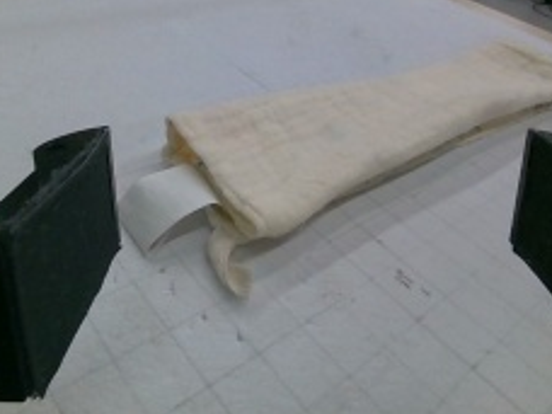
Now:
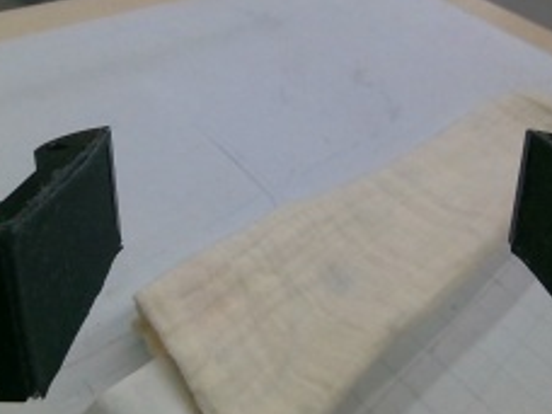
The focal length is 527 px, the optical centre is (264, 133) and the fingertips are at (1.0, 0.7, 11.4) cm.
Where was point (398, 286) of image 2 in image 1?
[384, 138]
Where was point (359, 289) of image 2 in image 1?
[351, 139]
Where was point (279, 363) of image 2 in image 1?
[283, 175]
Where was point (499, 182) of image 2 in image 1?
[475, 91]
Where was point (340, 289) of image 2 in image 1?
[334, 138]
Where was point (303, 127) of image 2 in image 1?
[308, 60]
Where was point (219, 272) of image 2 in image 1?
[234, 114]
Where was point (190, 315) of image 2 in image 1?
[211, 134]
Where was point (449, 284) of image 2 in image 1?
[426, 139]
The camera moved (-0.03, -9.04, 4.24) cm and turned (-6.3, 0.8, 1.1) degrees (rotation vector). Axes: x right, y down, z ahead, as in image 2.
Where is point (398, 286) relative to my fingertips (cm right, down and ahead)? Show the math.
In image 1: (384, 138)
Lens distortion: small
Without the rotation = (384, 138) rotated by (6.3, -0.8, -1.1) degrees = (376, 78)
Disparity in y = 78 - 286 = -208 px
Pixels from centre = 78 - 133 = -55 px
Depth = (focal length * move down - pixels from centre * move ahead) / disparity = (527 * (-9.04) - (-55) * 4.24) / (-208) = (-4764.08 - (-233.2)) / (-208) = -4530.88 / (-208) = 21.8 cm
Right of the camera = (x - centre x) * depth / focal length = (398 - 264) * 21.8 / 527 = 5.5 cm
Down from the camera = (y - centre y) * depth / focal length = (286 - 133) * 21.8 / 527 = 6.3 cm
Offset = (right, down, depth) - fingertips = (5.5, 6.3, 21.8) - (1.0, 0.7, 11.4) = (4.5, 5.6, 10.4) cm
Between the fingers? no
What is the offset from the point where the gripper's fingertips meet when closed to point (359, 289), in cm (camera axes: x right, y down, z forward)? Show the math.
In image 1: (351, 139)
Lens distortion: small
Without the rotation = (351, 139) rotated by (6.3, -0.8, -1.1) degrees = (343, 79)
Disparity in y = 79 - 289 = -210 px
Pixels from centre = 79 - 133 = -54 px
Depth = (focal length * move down - pixels from centre * move ahead) / disparity = (527 * (-9.04) - (-54) * 4.24) / (-210) = (-4764.08 - (-228.96)) / (-210) = -4535.12 / (-210) = 21.6 cm
Right of the camera = (x - centre x) * depth / focal length = (359 - 264) * 21.6 / 527 = 3.9 cm
Down from the camera = (y - centre y) * depth / focal length = (289 - 133) * 21.6 / 527 = 6.4 cm
Offset = (right, down, depth) - fingertips = (3.9, 6.4, 21.6) - (1.0, 0.7, 11.4) = (2.9, 5.7, 10.2) cm
Between the fingers? no
